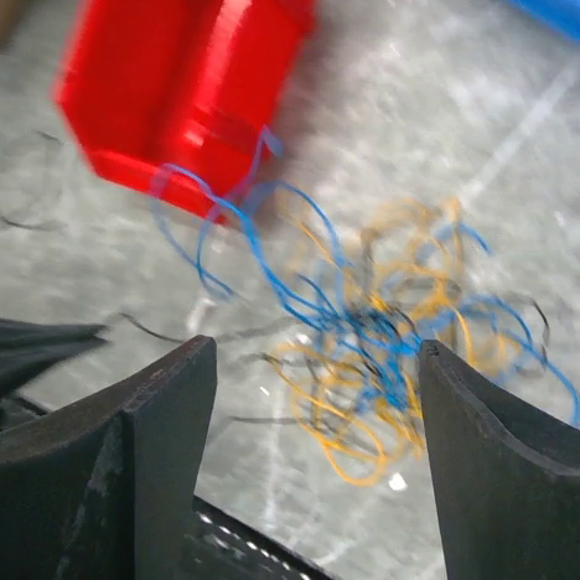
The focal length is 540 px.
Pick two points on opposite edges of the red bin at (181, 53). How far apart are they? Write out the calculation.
Actual size: about 14.1 cm
Opposite edges: (57, 90), (280, 90)
Size in pixels = 280 - 57 = 223 px
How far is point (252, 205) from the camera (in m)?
0.373
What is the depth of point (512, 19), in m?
0.315
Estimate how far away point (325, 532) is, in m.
0.342
